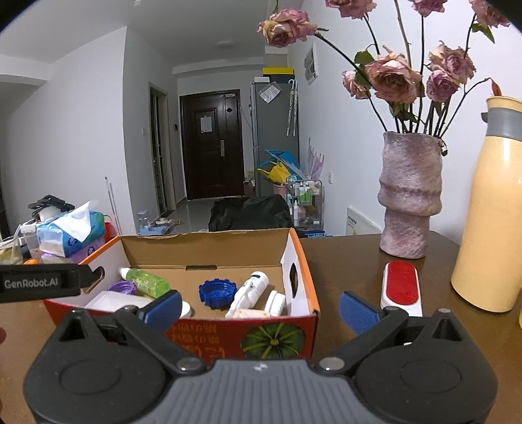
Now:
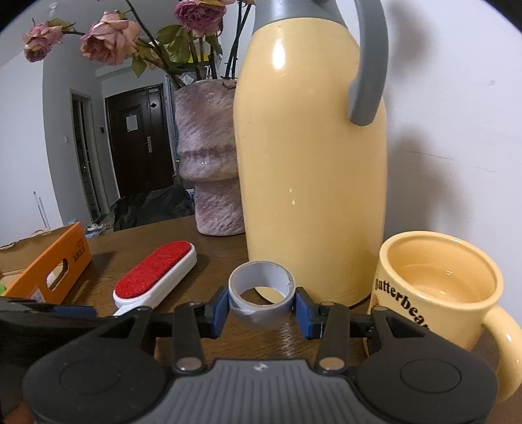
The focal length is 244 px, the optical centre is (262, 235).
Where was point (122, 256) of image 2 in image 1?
[329, 267]
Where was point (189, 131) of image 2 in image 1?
[408, 172]
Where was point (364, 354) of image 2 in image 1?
out of view
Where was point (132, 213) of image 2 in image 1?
[228, 215]
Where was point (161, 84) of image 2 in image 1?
[237, 90]
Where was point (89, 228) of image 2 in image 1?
[157, 221]
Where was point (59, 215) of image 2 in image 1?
[129, 205]
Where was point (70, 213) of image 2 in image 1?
[141, 204]
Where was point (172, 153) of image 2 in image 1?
[245, 159]
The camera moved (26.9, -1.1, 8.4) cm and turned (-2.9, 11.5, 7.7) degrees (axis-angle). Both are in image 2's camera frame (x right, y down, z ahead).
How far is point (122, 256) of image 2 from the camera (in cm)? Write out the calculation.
In image 1: (329, 267)
Lens distortion: too large to triangulate
Estimated depth ≈ 35.3 cm
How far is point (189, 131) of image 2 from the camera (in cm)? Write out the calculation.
In image 1: (408, 172)
Lens distortion: too large to triangulate
Estimated depth ≈ 31.5 cm
